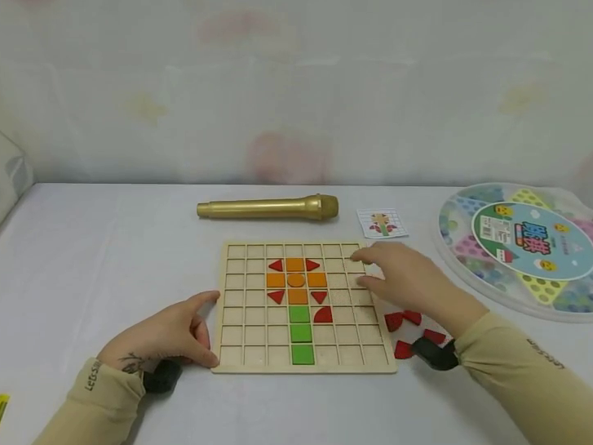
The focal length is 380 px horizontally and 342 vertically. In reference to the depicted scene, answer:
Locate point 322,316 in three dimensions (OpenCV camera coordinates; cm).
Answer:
(3.4, 14.0, 52.4)

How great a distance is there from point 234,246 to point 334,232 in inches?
6.55

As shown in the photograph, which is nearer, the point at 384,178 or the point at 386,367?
the point at 386,367

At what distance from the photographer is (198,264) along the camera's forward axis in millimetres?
577

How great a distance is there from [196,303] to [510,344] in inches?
13.31

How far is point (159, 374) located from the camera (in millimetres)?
437

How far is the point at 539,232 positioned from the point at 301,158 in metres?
0.40

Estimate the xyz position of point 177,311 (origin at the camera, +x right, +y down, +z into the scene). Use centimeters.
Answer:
(-14.4, 11.8, 45.1)

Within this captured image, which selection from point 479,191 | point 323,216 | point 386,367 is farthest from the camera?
point 479,191

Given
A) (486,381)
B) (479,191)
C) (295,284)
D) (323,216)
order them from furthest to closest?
(479,191)
(323,216)
(295,284)
(486,381)

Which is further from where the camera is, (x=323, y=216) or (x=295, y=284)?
(x=323, y=216)

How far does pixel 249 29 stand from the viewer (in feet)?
1.75

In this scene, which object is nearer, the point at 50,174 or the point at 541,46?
the point at 541,46

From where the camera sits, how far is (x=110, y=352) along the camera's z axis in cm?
39.2

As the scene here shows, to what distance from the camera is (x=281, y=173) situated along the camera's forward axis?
72.9 cm

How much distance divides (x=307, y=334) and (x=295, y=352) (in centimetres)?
3.0

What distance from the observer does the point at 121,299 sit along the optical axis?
0.53 metres

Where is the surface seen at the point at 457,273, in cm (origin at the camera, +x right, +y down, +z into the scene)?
(23.3, 8.2, 58.5)

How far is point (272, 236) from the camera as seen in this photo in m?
0.63

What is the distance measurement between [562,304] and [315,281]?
32.8 cm

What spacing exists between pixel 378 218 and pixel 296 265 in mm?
185

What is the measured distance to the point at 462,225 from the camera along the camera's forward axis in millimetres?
650

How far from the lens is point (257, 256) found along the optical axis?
23.31 inches
